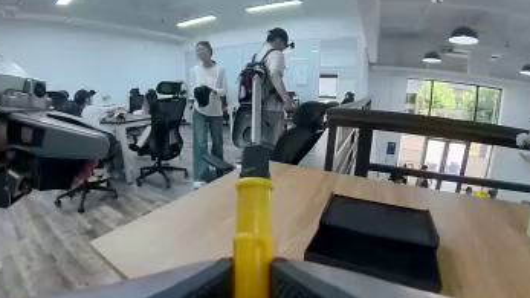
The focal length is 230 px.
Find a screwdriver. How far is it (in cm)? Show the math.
Pixel: (251, 268)
Edge pixels: (232, 271), (271, 271)
Apparent size = 271 - 232 = 39 px
Actual size ~ 1.8 cm
Distance from the camera = focal length * actual size / apparent size = 230 * 1.8 / 39 = 10.6 cm
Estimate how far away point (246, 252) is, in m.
0.102
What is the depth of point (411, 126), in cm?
81.9
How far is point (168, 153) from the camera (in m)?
2.608
